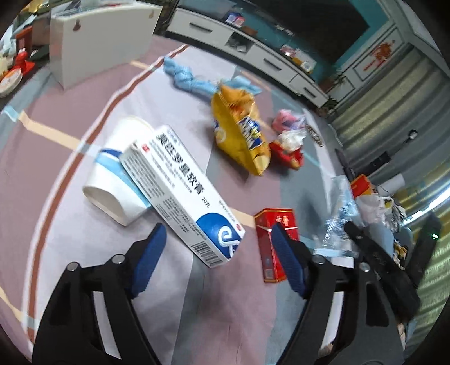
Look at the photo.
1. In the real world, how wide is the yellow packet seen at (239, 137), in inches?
Close to 2 inches.
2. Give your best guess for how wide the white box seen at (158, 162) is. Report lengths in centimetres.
About 5 centimetres, judging by the image.
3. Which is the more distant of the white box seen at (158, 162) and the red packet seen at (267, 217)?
Looks like the red packet.
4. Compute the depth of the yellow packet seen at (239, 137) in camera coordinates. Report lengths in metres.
Close to 0.20 metres.
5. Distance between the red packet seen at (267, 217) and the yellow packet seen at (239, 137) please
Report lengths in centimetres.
About 10 centimetres apart.
